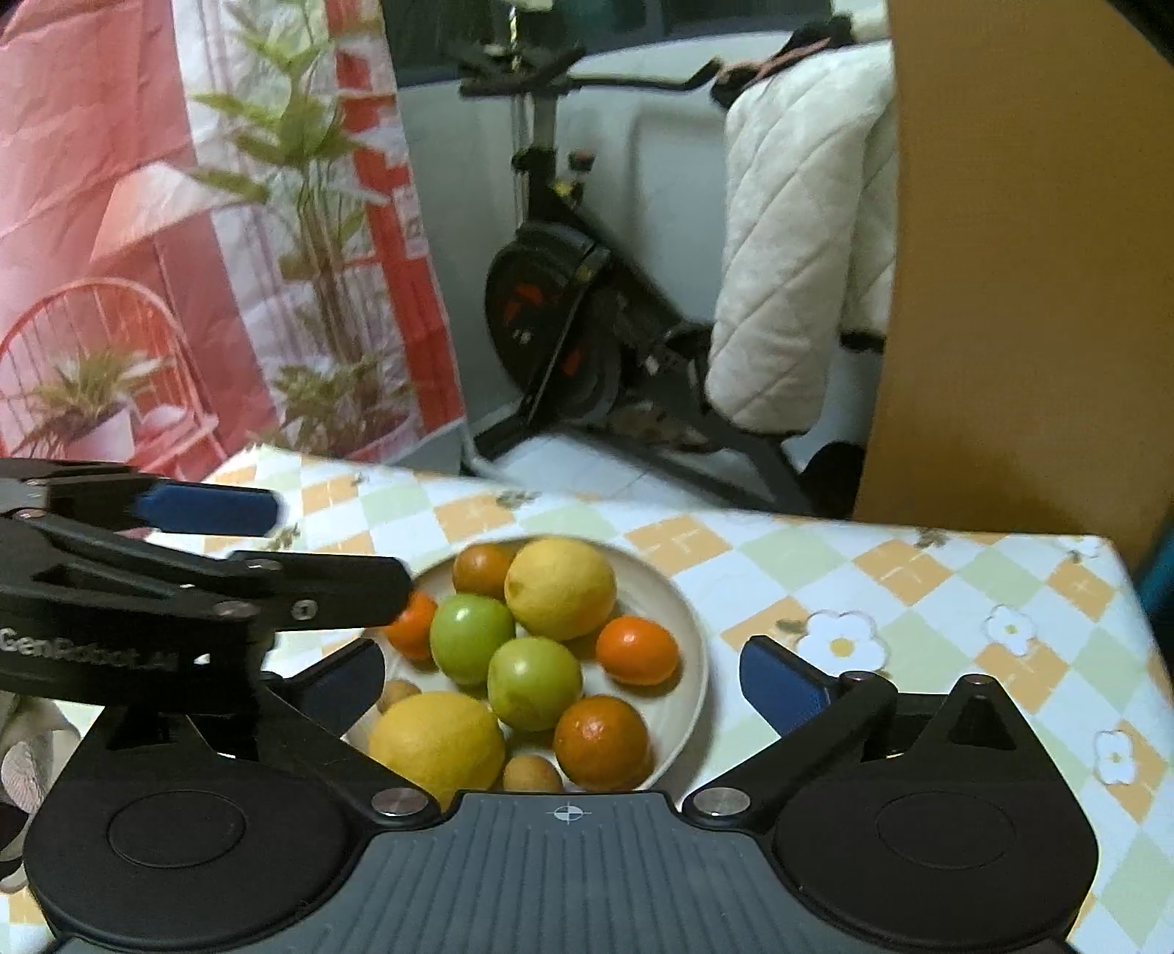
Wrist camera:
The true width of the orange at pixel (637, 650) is 4.3 cm.
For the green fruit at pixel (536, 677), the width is 4.4 cm.
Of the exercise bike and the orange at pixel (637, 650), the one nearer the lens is the orange.
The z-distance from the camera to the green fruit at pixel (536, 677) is 24.3 cm.
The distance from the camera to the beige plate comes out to 25.1 cm.
